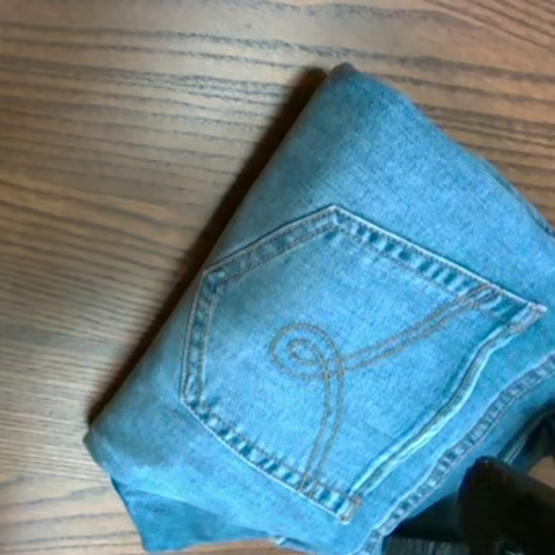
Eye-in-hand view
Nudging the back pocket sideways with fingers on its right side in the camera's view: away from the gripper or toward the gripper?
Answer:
Toward the gripper
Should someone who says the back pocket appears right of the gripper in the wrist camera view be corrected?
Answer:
No
